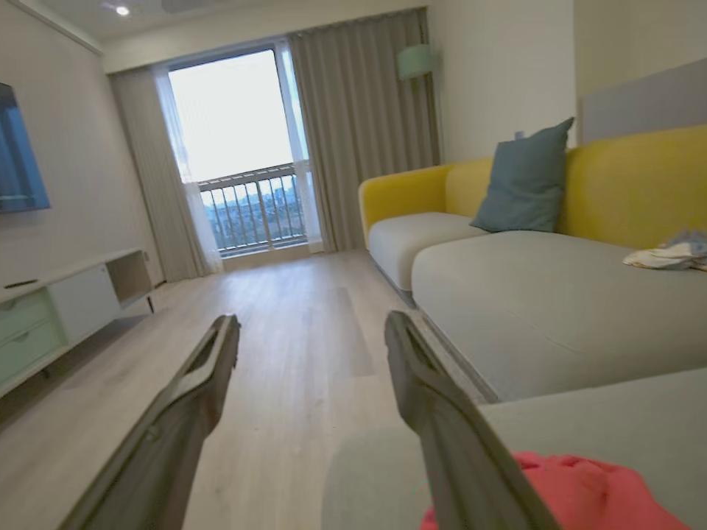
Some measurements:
1. Taking pixel [50, 65] as the reference, how far behind it is pixel [410, 145] in depth? In metres, please. Digits only.
1.52
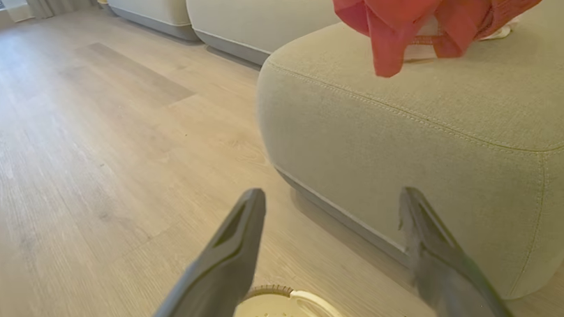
2. Taking the seat at [456, 125] as the reference, how far behind it is pixel [129, 21] in depth? In metres, please. Digits only.
2.25
